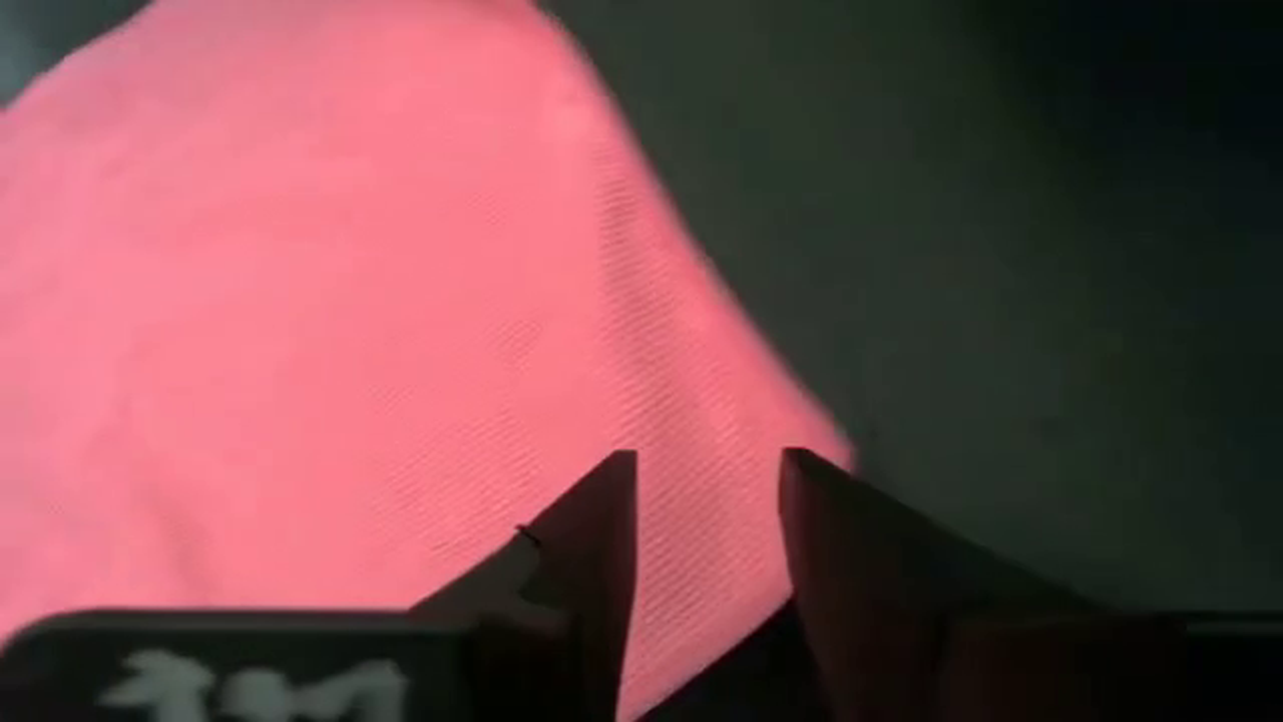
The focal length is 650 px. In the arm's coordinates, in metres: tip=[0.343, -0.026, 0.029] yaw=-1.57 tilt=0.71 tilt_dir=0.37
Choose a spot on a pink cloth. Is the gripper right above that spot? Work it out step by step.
Pink cloth: at (367, 301)
Spot straight below the gripper: (745, 497)
Error right in the picture ≈ -0.107 m
Error up in the picture ≈ 0.059 m
Picture right, in the arm's axes = (cos(yaw), sin(yaw)) = (cos(-1.57), sin(-1.57)) = (0.001, -1.000)
Picture up, in the arm's axes = (-sin(yaw), cos(yaw)) = (1.000, 0.001)
Move = error right × picture right + error up × picture up = -0.107 × (0.001, -1.000) + 0.059 × (1.000, 0.001) = (0.059, 0.107) m
Goal = tip + move = (0.343, -0.026) + (0.059, 0.107) = (0.402, 0.081) m
Length of the move = √(0.059² + 0.107²) = 0.122 m
Lined up (within 0.02 m)? 0.122 ≥ 0.02, so no
